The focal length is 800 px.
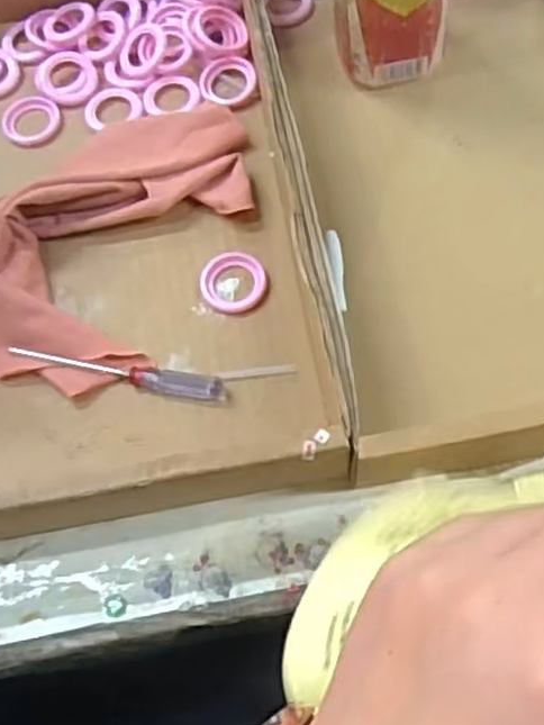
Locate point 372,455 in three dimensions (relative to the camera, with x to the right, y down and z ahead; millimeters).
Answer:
(45, 41, 356)

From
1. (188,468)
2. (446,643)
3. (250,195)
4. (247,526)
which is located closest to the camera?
(446,643)

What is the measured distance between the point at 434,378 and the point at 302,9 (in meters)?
0.283

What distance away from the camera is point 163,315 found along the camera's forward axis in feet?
1.468

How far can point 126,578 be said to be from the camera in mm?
403

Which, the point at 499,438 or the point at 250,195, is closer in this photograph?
the point at 499,438

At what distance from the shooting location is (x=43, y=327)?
437 millimetres

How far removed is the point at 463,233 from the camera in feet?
1.524

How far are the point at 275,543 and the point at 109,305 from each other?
6.44 inches

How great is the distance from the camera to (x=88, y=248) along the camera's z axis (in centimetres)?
47.1

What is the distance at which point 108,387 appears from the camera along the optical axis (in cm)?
43.5

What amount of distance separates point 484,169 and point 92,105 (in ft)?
0.834

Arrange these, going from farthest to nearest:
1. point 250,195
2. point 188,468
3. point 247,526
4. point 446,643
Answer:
point 250,195 > point 247,526 > point 188,468 > point 446,643

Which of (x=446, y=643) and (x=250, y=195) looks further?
(x=250, y=195)

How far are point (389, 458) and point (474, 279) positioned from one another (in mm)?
145

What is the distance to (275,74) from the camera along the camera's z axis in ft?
1.491

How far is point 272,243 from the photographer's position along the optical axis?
462 mm

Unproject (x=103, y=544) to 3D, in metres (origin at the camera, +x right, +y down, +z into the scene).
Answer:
(-0.085, 0.092, 0.412)

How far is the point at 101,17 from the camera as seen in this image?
20.91 inches

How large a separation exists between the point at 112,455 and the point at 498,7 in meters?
0.385

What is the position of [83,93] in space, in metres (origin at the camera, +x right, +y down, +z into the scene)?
(-0.123, -0.176, 0.514)

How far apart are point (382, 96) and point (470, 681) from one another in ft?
1.331
